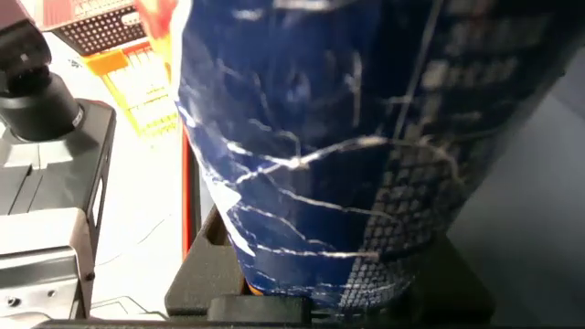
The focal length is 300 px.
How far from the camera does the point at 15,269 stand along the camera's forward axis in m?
0.310

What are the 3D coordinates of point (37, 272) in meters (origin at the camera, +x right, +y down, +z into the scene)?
(-0.270, 0.116, 0.317)

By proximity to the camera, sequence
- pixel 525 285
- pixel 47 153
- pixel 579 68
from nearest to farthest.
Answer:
pixel 525 285 < pixel 579 68 < pixel 47 153

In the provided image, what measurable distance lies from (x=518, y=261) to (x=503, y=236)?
0.017m

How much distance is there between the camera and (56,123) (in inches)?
15.98

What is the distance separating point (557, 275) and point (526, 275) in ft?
0.051

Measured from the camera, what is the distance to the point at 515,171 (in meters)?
0.220

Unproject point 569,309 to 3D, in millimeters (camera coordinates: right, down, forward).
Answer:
(153, 79, 162)

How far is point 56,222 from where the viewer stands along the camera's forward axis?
13.74 inches

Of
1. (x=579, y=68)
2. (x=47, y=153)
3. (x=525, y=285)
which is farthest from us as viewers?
(x=47, y=153)

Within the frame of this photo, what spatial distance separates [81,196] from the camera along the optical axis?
0.381m

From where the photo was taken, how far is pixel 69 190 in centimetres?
38.2

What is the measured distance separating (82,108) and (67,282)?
0.871ft

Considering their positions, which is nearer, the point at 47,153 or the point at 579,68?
the point at 579,68

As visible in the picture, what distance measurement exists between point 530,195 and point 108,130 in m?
0.520

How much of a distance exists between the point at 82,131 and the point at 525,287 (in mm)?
531

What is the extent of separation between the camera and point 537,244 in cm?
18.4

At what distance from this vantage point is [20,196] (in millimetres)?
361

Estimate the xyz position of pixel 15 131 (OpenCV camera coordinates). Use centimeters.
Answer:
(-36.3, -4.4, 39.0)

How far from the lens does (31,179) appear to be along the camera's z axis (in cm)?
37.8

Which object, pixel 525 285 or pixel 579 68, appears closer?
pixel 525 285

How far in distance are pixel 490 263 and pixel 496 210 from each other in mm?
40
